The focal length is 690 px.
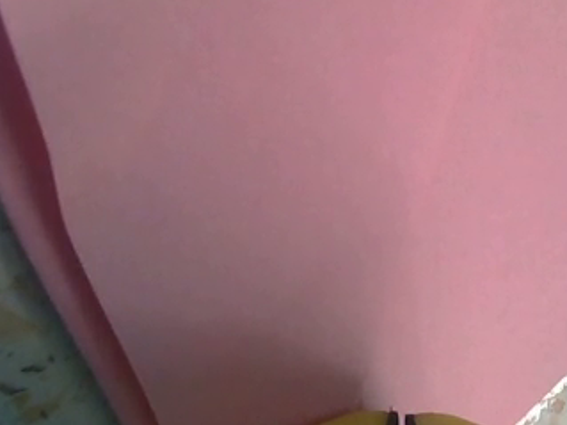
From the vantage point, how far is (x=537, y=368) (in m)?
0.11

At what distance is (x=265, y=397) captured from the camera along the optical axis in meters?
0.09

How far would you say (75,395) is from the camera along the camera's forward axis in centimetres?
7.6

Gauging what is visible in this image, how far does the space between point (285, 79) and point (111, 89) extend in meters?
0.02

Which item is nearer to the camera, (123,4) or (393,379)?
(123,4)

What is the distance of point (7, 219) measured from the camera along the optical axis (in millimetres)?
71

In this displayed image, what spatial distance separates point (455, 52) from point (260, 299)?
0.04 metres

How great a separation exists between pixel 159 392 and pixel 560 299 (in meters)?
0.07

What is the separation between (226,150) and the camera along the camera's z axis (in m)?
0.08

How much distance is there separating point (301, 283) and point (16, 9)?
4.2cm

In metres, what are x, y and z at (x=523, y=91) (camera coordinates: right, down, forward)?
(0.037, -0.019, 0.103)

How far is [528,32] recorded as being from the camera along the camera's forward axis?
10.2 cm

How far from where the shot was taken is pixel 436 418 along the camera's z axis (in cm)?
8.4

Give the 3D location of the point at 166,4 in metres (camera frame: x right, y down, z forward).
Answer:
(-0.012, -0.022, 0.074)

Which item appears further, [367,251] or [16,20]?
[367,251]

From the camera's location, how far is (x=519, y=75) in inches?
4.02

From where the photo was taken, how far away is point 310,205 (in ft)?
0.28

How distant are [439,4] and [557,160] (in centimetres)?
3.5

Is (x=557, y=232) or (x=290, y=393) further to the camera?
(x=557, y=232)

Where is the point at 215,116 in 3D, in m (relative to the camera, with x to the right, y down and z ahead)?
(-0.007, -0.011, 0.078)

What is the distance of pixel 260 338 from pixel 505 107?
0.05m
